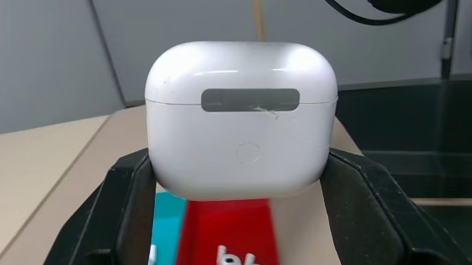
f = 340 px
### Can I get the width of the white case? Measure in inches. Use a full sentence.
The span of the white case from edge to edge is 1.9 in.

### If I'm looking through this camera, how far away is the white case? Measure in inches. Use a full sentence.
The distance from the camera to the white case comes out to 3.4 in.

